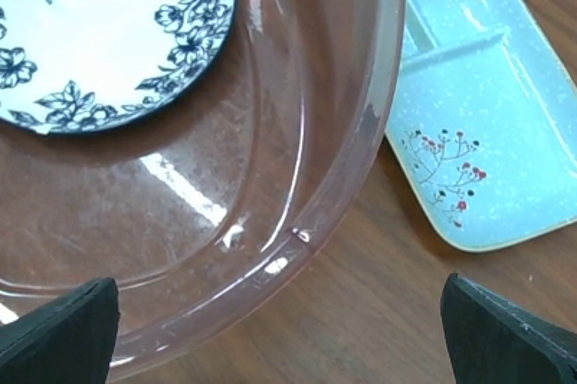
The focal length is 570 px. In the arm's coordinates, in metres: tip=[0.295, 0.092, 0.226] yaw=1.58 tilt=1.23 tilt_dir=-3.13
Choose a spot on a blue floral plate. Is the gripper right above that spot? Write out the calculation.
Blue floral plate: at (85, 7)
Spot straight below the gripper: (282, 370)
Gap right in the image ≈ -0.147 m
Gap up in the image ≈ 0.258 m
Image right, in the arm's axes = (cos(yaw), sin(yaw)) = (cos(1.58), sin(1.58)) = (-0.009, 1.000)
Image up, in the arm's axes = (-sin(yaw), cos(yaw)) = (-1.000, -0.009)
Move = gap right * image right + gap up * image up = -0.147 * (-0.009, 1.000) + 0.258 * (-1.000, -0.009) = (-0.257, -0.149) m
New position = tip + move = (0.295, 0.092) + (-0.257, -0.149) = (0.038, -0.057) m
Distance to move = sqrt((-0.257)^2 + (-0.149)^2) = 0.297 m
Lined up (within 0.02 m)? 0.297 >= 0.02, so no
